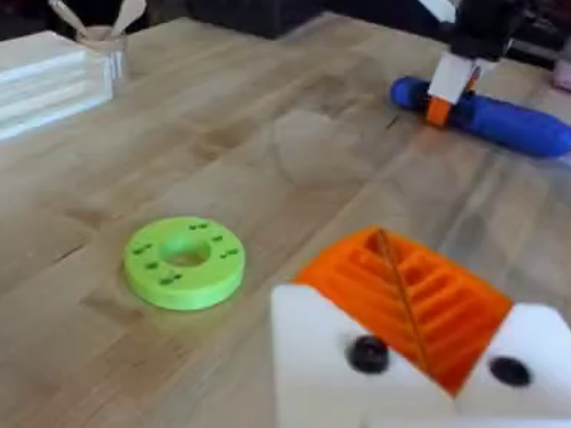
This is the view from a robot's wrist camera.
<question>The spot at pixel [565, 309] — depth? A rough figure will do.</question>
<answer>44 cm</answer>
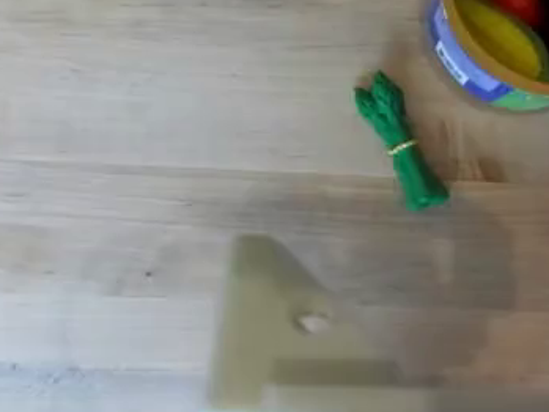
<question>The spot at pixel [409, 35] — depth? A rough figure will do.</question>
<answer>44 cm</answer>
